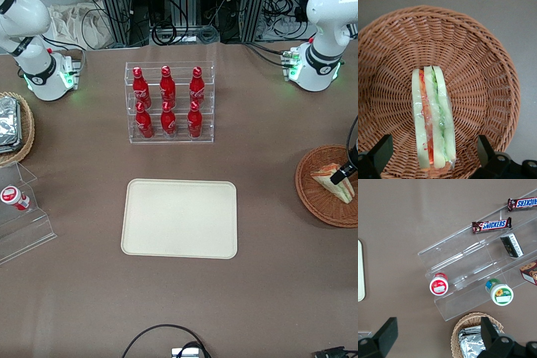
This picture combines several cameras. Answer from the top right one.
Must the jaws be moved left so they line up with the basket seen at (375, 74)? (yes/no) Yes
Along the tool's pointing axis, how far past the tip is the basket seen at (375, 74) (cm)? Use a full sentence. The approach depth from the fingertips to the basket seen at (375, 74) is about 11 cm.
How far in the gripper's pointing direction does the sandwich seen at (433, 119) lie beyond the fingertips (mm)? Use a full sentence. The approach-axis offset between the TCP and the sandwich seen at (433, 119) is 25 mm.
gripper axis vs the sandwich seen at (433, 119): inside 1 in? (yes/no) Yes
